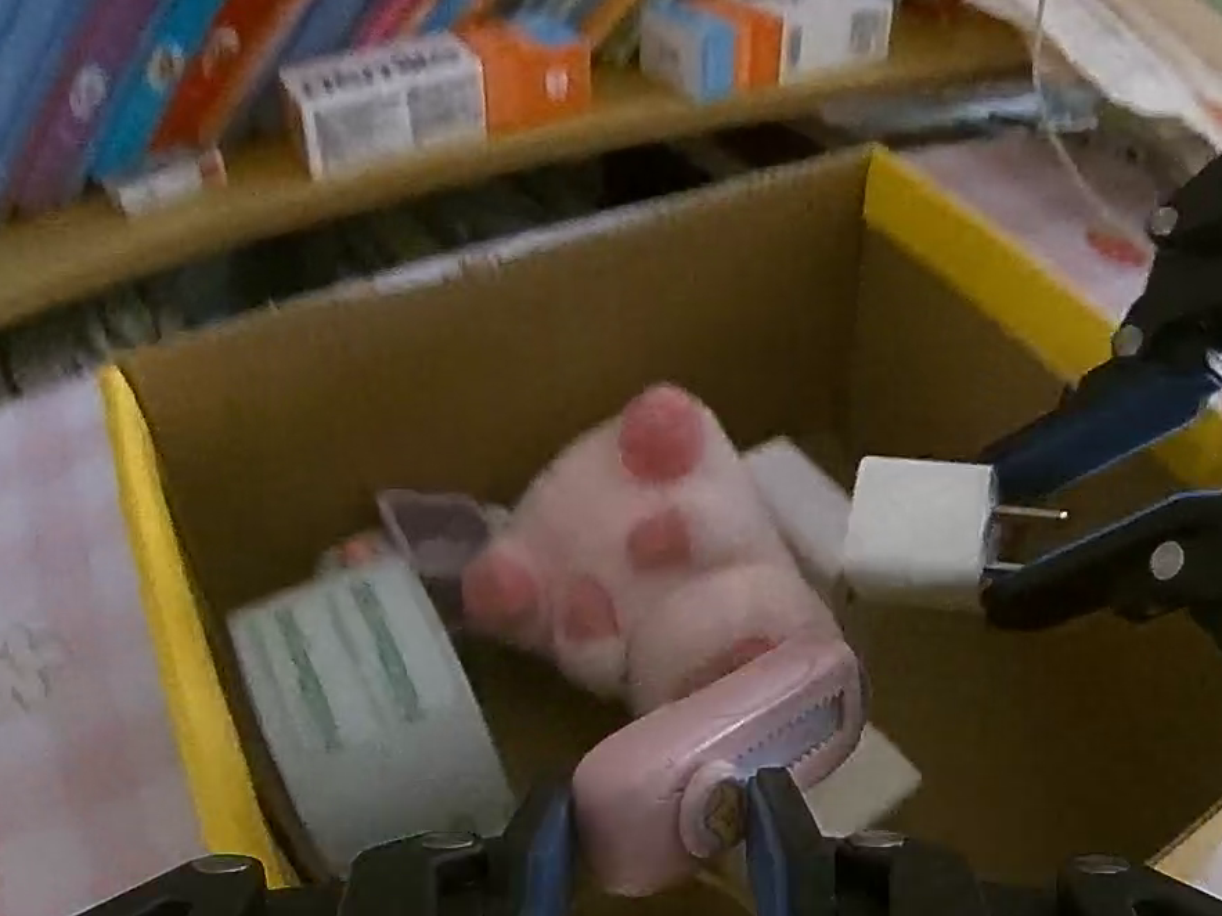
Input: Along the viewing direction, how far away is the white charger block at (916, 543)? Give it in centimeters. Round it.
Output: 20
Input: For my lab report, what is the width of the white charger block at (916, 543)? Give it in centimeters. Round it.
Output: 3
